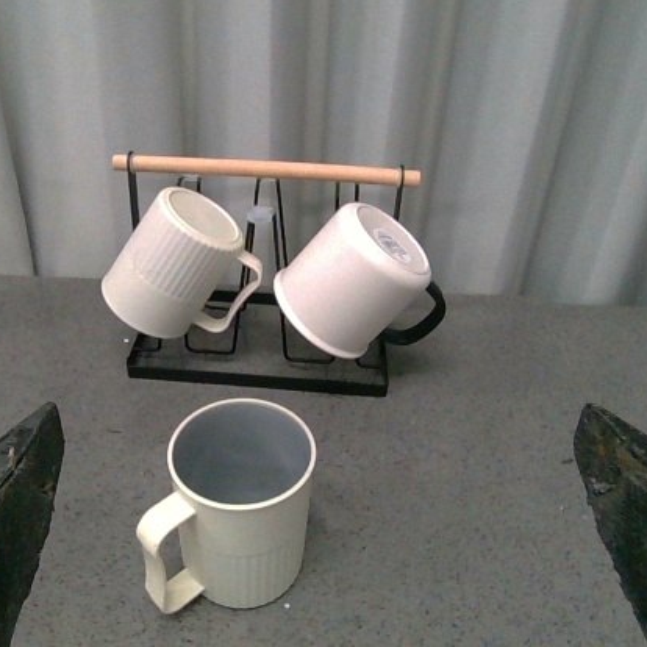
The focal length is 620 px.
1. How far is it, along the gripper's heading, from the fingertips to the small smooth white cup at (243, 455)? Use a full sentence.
Along the tool axis, the small smooth white cup at (243, 455) sits beyond the tool tip by 8.4 inches.
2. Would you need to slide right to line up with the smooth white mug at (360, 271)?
yes
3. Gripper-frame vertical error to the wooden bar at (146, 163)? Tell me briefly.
It's 4.1 inches down.
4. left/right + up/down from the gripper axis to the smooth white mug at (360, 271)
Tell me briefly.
You'd move 2.5 inches to the right and 5.7 inches down.
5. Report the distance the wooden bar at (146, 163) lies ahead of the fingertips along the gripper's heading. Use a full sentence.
Along where the gripper points, the separation between its tips and the wooden bar at (146, 163) is 16.4 inches.
